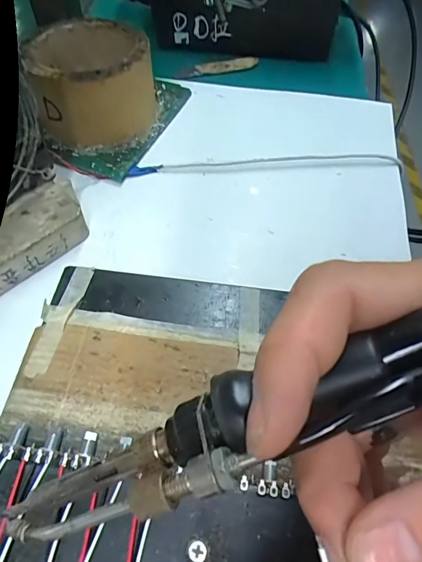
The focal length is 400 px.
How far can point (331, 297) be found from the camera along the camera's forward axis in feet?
0.328

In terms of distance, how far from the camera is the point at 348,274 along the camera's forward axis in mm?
106

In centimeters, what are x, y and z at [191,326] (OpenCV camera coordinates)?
(-1.1, 2.6, 23.0)

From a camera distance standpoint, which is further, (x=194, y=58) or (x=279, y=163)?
(x=194, y=58)

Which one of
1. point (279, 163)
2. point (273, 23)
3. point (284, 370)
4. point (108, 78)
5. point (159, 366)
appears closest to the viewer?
point (284, 370)

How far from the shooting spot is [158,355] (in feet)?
0.712

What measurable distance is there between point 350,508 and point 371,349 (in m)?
0.041

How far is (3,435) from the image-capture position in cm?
19.3

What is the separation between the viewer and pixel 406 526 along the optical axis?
0.093 metres

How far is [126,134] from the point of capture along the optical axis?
0.319 metres

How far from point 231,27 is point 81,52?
14.9cm

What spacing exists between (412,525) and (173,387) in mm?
133

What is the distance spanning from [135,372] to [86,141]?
0.197m

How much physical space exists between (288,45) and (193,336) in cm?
33.6

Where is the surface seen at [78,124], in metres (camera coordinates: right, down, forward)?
(-0.099, -0.118, 0.303)

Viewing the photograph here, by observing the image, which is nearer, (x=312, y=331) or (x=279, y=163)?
(x=312, y=331)

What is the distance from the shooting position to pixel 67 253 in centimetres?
26.6

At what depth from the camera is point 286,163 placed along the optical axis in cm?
31.7

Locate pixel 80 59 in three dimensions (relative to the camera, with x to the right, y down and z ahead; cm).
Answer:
(-10.9, -18.5, 33.7)

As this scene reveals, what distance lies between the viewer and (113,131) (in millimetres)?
314

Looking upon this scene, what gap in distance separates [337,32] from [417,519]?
474 millimetres

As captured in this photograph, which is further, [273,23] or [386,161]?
[273,23]

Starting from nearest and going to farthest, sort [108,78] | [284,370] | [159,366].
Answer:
[284,370]
[159,366]
[108,78]
